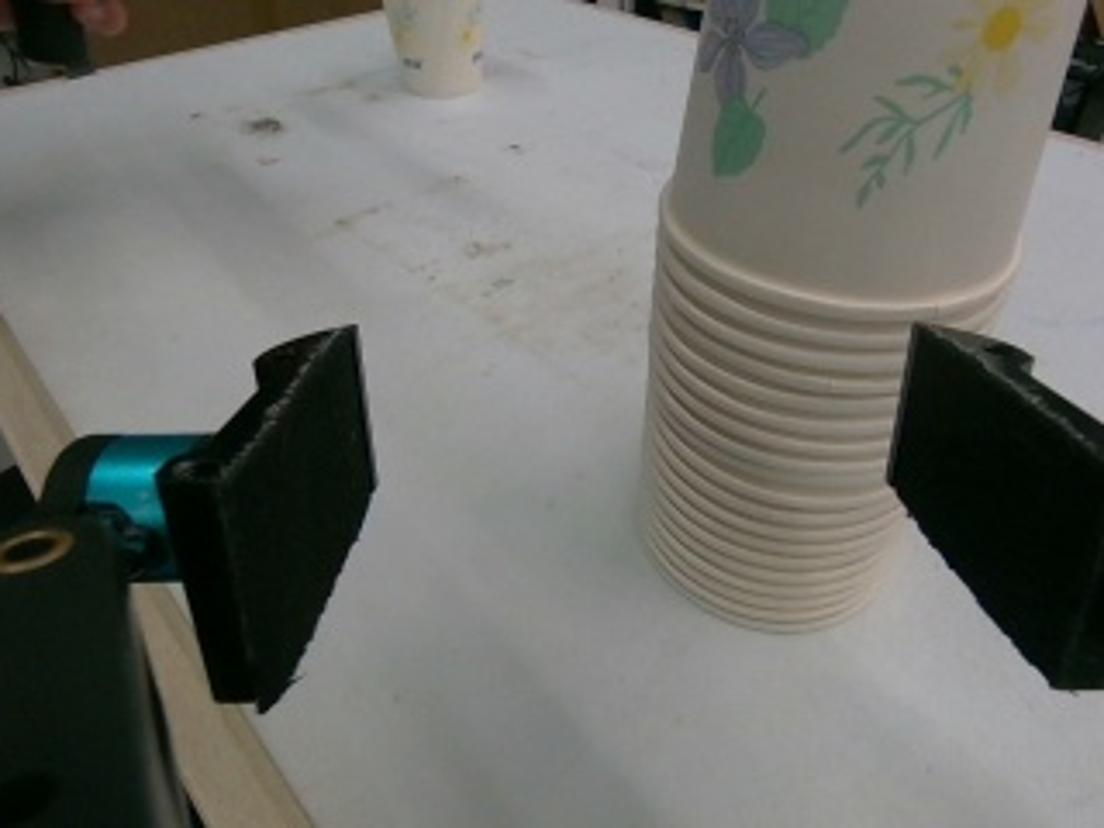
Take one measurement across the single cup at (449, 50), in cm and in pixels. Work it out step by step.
Physical span ≈ 5.4 cm
Edge pixels: (395, 50), (481, 50)
Apparent span = 481 − 395 = 86 px
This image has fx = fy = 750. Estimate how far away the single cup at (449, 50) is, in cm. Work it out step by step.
Distance from the camera = focal length × physical span ÷ apparent span = 750 × 5.4 ÷ 86 = 47.1 cm
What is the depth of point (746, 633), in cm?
19.3
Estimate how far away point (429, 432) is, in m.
0.25
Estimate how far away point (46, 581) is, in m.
0.06
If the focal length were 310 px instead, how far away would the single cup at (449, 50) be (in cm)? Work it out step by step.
Distance from the camera = focal length × physical span ÷ apparent span = 310 × 5.4 ÷ 86 = 19.5 cm
